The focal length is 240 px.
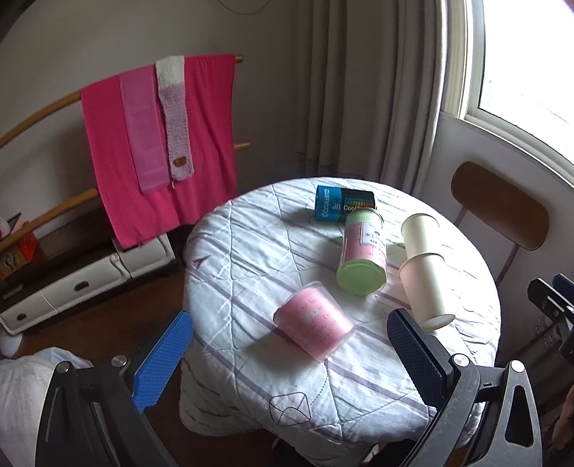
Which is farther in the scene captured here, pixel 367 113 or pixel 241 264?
pixel 367 113

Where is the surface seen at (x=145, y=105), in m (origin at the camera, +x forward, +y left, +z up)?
(0.746, 0.591, 0.542)

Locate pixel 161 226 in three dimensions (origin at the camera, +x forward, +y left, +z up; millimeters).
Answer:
(1028, 610, 39)

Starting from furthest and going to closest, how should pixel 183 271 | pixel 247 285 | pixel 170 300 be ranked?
pixel 183 271 > pixel 170 300 > pixel 247 285

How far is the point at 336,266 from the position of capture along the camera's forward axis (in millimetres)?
350

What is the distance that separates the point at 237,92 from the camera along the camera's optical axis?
3.862 ft

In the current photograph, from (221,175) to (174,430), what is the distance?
1170 millimetres

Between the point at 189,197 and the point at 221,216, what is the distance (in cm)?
69.6

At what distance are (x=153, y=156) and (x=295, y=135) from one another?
97.2cm

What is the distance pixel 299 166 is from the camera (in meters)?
1.53

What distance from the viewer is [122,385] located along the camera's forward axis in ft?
0.16

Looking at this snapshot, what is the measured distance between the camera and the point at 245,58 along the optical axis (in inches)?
42.59

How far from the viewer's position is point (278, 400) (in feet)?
0.64

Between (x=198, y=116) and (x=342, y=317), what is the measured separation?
1.02 meters

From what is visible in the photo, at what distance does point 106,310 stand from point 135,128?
0.99 meters

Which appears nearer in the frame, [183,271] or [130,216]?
[130,216]

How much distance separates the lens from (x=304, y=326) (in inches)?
8.54

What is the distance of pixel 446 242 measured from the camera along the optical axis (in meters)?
0.40

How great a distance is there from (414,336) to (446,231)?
46.1 centimetres

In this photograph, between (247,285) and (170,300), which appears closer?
(247,285)

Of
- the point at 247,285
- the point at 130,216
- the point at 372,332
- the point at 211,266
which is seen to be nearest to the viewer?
the point at 372,332

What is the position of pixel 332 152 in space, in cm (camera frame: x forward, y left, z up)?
(125.2, -25.7, 45.5)

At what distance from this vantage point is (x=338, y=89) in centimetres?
102.7
